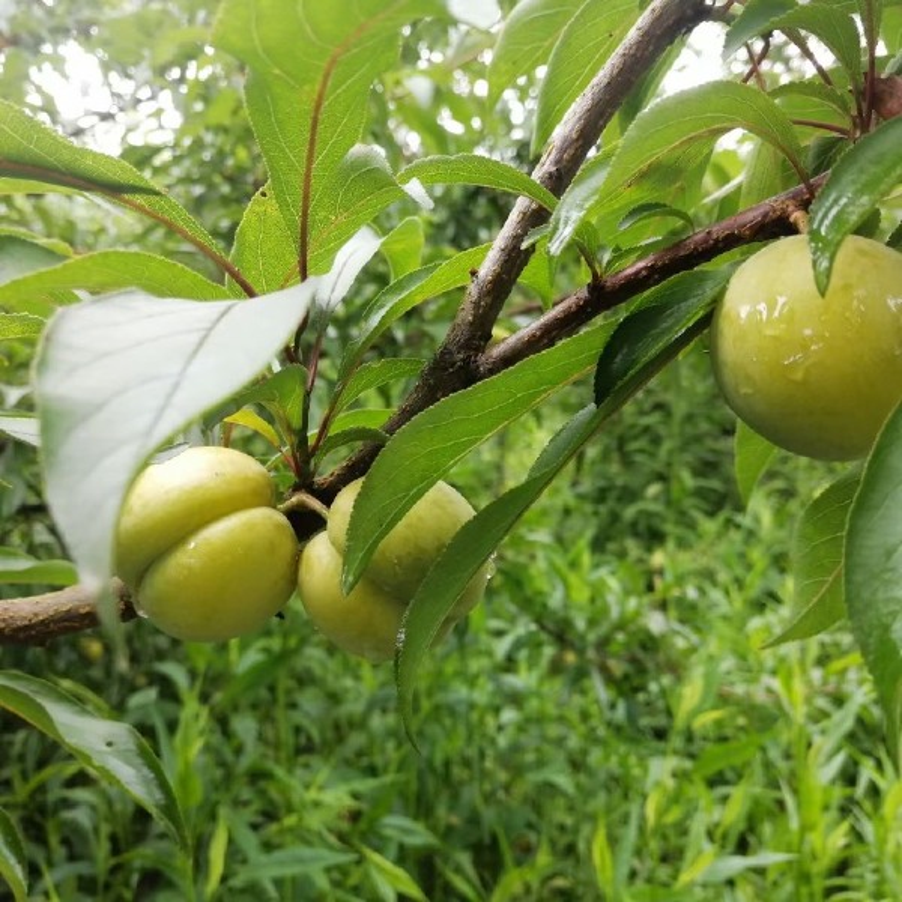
Compare the depth of the ripe yellow-green plum located at (206, 546) and the sunlit leaf located at (140, 394). Which is farther? Answer: ripe yellow-green plum
How wide is the thick branch located at (650, 274), for grasping purposes? I need it in m. Answer: 0.007
Width of the ripe yellow-green plum located at (206, 546) greater than 0.028 meters? (Y/N) Answer: Y.
How wide should I open the fingers to get around the narrow pointed leaf located at (508, 514)? I need it in m. Answer: 0.033
Width of the sunlit leaf located at (140, 394) please. I need it in m. Answer: 0.028
